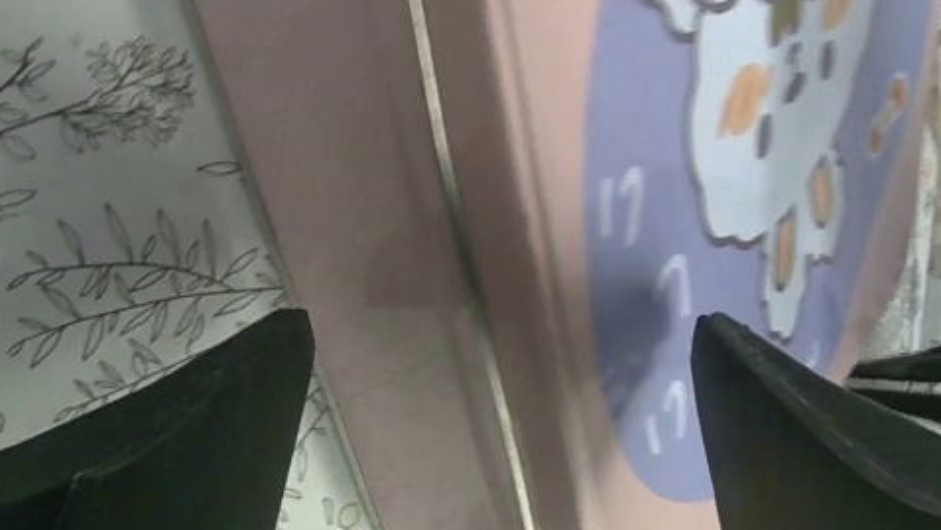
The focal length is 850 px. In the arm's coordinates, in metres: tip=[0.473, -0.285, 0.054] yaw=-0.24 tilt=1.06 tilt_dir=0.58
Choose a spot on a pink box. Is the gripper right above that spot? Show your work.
Pink box: pixel (569, 58)
Going straight down, the gripper lands at: (502, 322)
Gap right in the image ≈ -0.017 m, ignoring height (the point only appears right of the landing spot because of the viewpoint)
Gap up in the image ≈ 0.045 m
Image right, in the arm's axes = (cos(yaw), sin(yaw)) = (cos(-0.24), sin(-0.24)) = (0.971, -0.238)
Image up, in the arm's axes = (-sin(yaw), cos(yaw)) = (0.238, 0.971)
Move = gap right * image right + gap up * image up = -0.017 * (0.971, -0.238) + 0.045 * (0.238, 0.971) = (-0.006, 0.048) m
New position = tip + move = (0.473, -0.285) + (-0.006, 0.048) = (0.467, -0.237) m
Distance to move = sqrt((-0.006)^2 + 0.048^2) = 0.048 m
Lined up (within 0.02 m)? 0.048 >= 0.02, so no
